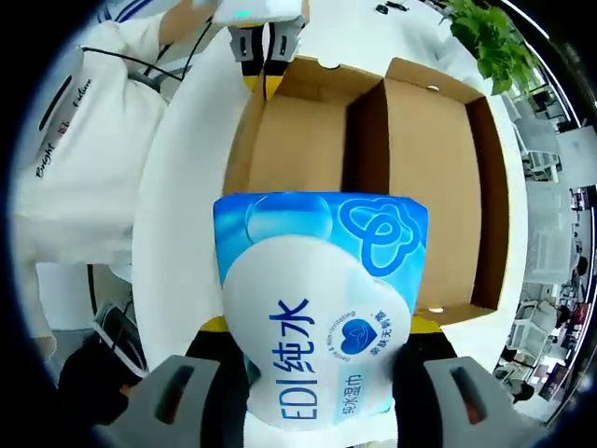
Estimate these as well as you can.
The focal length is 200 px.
**Question:** Would the point at 446,326 be farther from the viewpoint than the point at 208,227?
**Answer:** no

**Question:** Can you tell me whether the point at 344,94 or the point at 387,312 is closer to the camera?
**Answer:** point at 387,312

**Question:** depth of the point at 348,391
I need it in centimetres.
**Answer:** 6.4

**Question:** What is the distance between the camera and the point at 296,73? I need it in centimetres.
**Answer:** 20.3

**Question:** How far off is the point at 182,267 from whoever took this picture? I need it in centimetres.
**Answer:** 22.4

**Question:** need distance the point at 182,267 to the point at 446,326
I need it in centimetres.
**Answer:** 32.8

